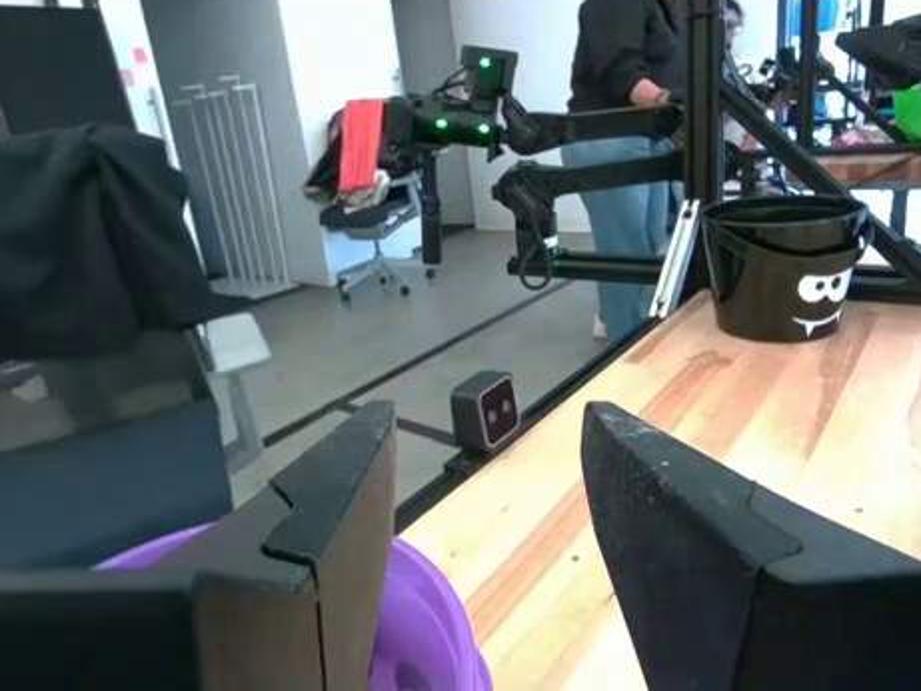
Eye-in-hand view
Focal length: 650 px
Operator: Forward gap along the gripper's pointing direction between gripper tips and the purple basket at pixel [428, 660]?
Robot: About 59 mm.
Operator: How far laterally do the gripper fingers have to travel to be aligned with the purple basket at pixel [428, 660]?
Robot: 15 mm to the left.
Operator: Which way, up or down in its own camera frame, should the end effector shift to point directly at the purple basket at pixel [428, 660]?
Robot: Down.
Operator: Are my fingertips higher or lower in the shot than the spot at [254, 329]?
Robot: Lower.
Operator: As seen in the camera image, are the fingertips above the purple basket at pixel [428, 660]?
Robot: Yes.
